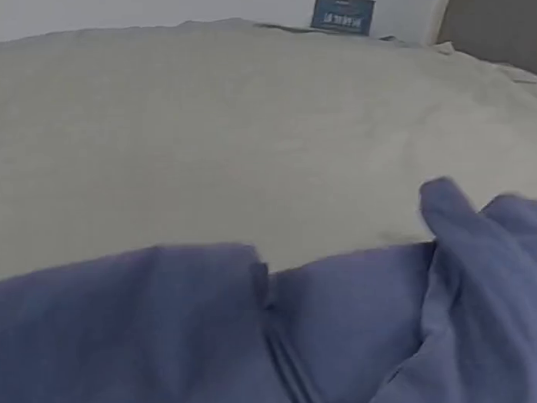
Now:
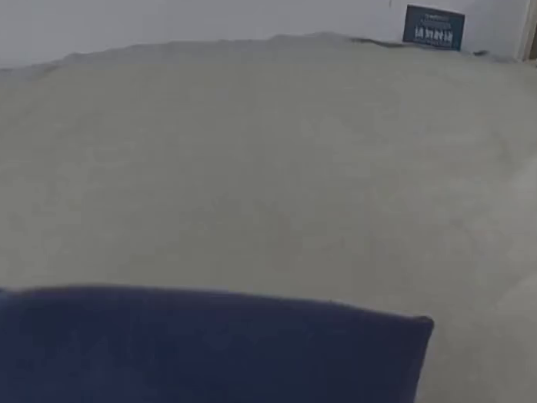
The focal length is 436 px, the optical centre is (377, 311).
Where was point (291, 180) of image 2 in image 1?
[170, 161]
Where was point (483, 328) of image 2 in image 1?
hidden
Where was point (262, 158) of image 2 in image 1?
[148, 143]
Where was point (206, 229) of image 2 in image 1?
[92, 205]
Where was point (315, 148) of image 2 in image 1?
[196, 132]
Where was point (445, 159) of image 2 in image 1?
[314, 139]
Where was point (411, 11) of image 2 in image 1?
out of view
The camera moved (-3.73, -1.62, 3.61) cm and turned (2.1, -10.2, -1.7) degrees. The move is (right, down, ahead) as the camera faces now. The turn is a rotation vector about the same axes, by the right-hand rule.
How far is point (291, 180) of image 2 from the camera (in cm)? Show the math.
Same point in image 1: (170, 161)
Lens distortion: too large to triangulate
Depth by eye ~ 25.9 cm
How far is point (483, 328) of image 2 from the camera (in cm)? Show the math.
Same point in image 1: hidden, so can't triangulate
Depth by eye ~ 18.6 cm
